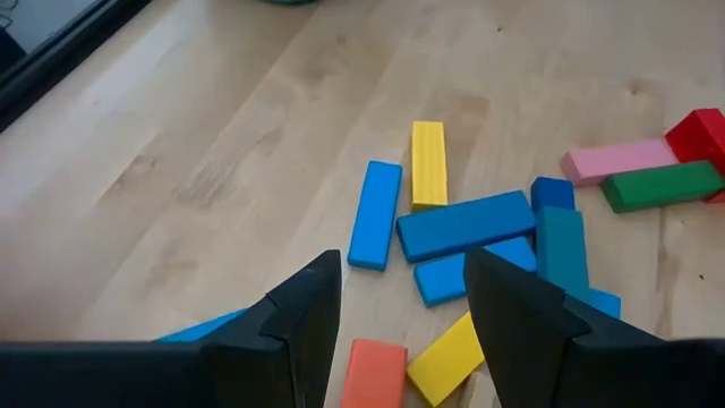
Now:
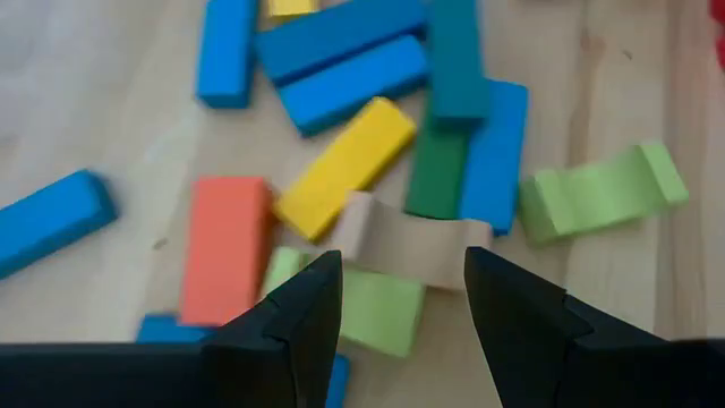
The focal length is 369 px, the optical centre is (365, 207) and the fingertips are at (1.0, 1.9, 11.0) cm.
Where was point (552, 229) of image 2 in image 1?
out of view
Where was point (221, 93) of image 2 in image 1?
[368, 261]
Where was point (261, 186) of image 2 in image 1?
[402, 354]
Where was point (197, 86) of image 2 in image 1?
[348, 251]
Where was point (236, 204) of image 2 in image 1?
[385, 369]
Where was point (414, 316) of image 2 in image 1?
out of view
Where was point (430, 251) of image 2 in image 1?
out of view
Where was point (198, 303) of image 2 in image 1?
out of view
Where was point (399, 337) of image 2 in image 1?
out of view
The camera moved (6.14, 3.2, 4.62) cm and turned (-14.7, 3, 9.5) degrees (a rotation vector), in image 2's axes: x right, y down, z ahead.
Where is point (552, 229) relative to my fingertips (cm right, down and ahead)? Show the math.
Same point in image 1: out of view, so can't triangulate
Estimated depth ≈ 15.1 cm
Right of the camera = (x - centre x) · depth / focal length = (552 - 365) · 15.1 / 369 = 7.7 cm
Down from the camera = (y - centre y) · depth / focal length = (229 - 207) · 15.1 / 369 = 0.9 cm
From the fingertips = (right, down, depth) - fingertips = (7.7, 0.9, 15.1) - (1.0, 1.9, 11.0) = (6.7, -1.0, 4.1) cm
Would the fingertips close on that exact spot? no
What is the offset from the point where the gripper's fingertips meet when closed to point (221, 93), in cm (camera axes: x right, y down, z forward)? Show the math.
Same point in image 1: (368, 261)
Lens distortion: small
With the camera's turn undone = (368, 261) rotated by (14.7, -3, -9.5) degrees = (350, 167)
Parallax in x = 350 - 221 = 129 px
Pixels from centre = 350 - 365 = -15 px
Depth = (focal length · move right - pixels from centre · move ahead) / parallax = (369 · 6.14 - (-15) · 4.62) / 129 = (2265.66 - (-69.3)) / 129 = 2334.96 / 129 = 18.1 cm
Right of the camera = (x - centre x) · depth / focal length = (221 - 365) · 18.1 / 369 = -7.1 cm
Down from the camera = (y - centre y) · depth / focal length = (93 - 207) · 18.1 / 369 = -5.6 cm
From the fingertips = (right, down, depth) - fingertips = (-7.1, -5.6, 18.1) - (1.0, 1.9, 11.0) = (-8.1, -7.5, 7.1) cm
Would the fingertips close on that exact spot? no
